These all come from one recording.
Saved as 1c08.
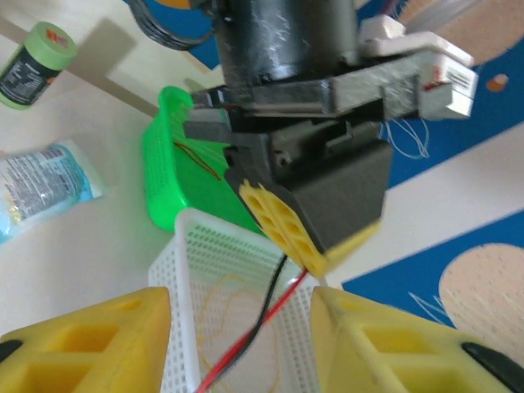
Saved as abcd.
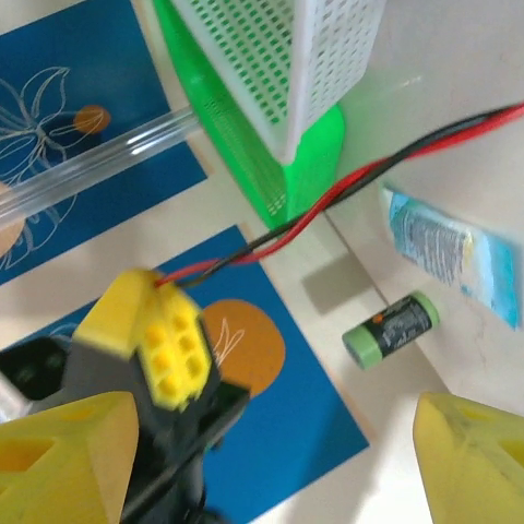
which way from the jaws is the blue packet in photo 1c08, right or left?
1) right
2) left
2
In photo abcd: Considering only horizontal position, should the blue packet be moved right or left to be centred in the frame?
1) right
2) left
2
